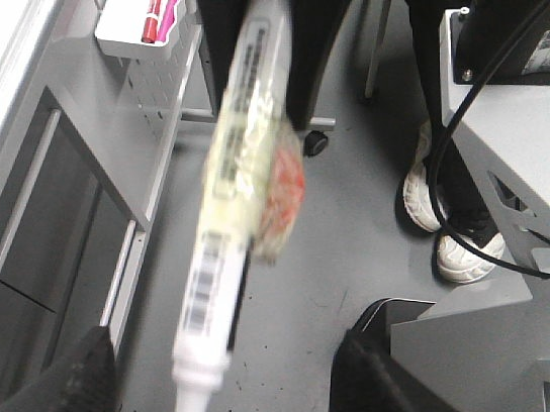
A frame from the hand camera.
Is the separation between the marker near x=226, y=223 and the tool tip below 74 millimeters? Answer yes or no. Yes
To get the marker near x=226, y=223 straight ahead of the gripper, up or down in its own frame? Up
